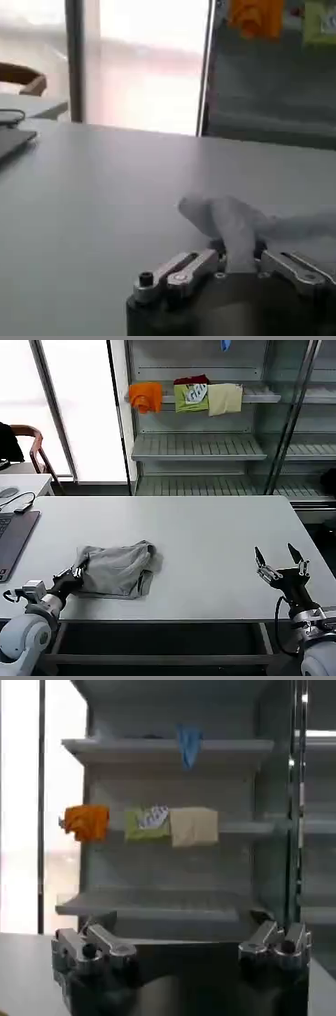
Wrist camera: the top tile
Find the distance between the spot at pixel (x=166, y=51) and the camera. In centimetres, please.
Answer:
Close to 161.1 centimetres.
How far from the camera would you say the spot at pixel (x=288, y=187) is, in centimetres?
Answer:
Somewhere near 40.1 centimetres.
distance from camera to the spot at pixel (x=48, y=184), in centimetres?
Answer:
That's 37.5 centimetres.
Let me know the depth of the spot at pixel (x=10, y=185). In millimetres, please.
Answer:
Maybe 366 millimetres.
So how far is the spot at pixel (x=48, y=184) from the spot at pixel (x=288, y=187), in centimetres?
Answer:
My estimate is 30.6 centimetres.
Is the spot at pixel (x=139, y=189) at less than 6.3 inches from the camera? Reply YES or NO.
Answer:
NO
